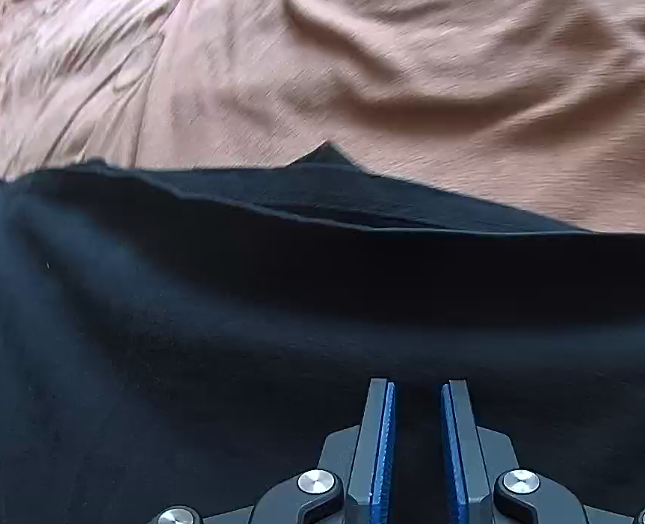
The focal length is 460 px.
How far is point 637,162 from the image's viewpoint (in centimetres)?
15.1

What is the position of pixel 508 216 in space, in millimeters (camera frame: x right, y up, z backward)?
(60, 15, -145)

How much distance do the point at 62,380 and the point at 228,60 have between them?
20.8 centimetres

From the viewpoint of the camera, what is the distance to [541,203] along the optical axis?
0.537ft

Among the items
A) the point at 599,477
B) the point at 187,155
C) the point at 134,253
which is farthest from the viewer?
the point at 187,155

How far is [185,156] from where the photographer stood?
260 mm

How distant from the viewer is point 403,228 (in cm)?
14.6

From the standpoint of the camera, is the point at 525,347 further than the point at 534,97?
No

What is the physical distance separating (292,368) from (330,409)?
0.02 metres

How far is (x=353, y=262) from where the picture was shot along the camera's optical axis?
15.2cm

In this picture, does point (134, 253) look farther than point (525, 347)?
Yes

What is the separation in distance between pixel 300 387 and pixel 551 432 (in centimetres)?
7.9

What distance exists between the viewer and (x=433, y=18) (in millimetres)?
222

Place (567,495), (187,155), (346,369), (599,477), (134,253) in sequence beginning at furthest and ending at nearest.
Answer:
(187,155) → (134,253) → (346,369) → (599,477) → (567,495)

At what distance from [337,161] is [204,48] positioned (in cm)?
18.2

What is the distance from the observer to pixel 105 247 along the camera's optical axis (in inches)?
8.05

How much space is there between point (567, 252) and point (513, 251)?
17 mm

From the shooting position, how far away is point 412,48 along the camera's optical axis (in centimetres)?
22.0

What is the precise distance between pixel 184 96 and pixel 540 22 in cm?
21.3

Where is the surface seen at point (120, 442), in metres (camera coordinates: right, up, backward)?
(-0.084, -0.069, -0.169)

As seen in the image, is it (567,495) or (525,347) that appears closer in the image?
(567,495)

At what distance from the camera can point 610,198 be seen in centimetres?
15.2

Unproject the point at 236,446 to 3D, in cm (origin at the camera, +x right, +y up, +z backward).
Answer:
(-3.2, -6.3, -15.6)
